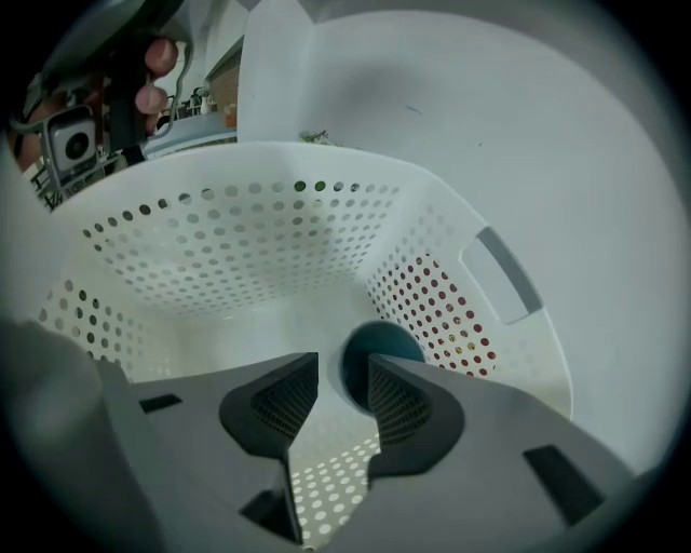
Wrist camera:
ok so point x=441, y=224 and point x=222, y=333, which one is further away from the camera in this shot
point x=222, y=333
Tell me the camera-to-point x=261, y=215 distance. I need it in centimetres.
11 centimeters
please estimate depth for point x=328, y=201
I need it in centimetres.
13 centimeters
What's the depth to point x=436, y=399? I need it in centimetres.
5 centimeters
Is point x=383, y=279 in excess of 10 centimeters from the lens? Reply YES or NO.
YES
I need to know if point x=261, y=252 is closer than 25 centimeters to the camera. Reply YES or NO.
YES
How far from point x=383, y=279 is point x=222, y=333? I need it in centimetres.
23 centimeters
